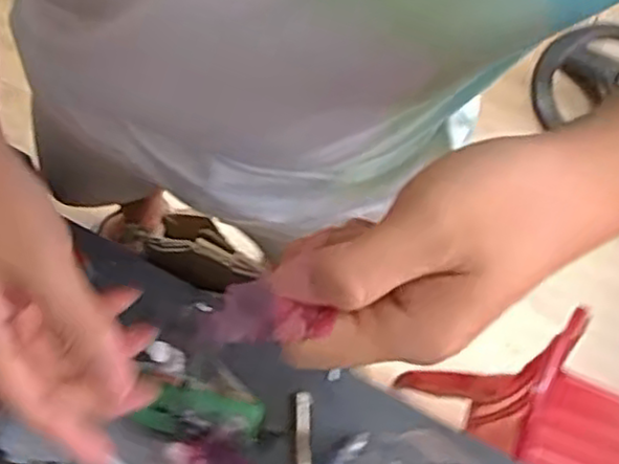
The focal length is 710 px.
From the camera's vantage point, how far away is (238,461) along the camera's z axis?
1.893ft

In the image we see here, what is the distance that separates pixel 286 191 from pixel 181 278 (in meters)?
0.554

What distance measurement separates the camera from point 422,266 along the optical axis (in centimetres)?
25.7

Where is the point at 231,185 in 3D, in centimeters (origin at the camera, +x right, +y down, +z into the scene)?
(-6.2, -3.5, 54.8)

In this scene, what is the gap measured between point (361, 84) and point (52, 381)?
0.196m

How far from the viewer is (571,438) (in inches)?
45.12

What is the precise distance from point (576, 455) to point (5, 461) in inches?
34.13

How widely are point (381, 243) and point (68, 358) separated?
0.506 ft

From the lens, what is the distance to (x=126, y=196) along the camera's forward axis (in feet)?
2.640

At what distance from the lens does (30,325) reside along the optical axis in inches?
11.84

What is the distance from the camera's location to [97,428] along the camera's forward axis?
0.317 meters

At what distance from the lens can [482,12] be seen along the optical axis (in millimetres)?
286

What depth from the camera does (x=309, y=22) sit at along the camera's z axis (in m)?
0.297

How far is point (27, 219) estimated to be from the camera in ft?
0.950

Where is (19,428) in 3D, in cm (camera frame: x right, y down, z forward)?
(-22.7, 15.5, 52.2)

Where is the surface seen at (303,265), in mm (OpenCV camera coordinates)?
(-4, 13, 276)
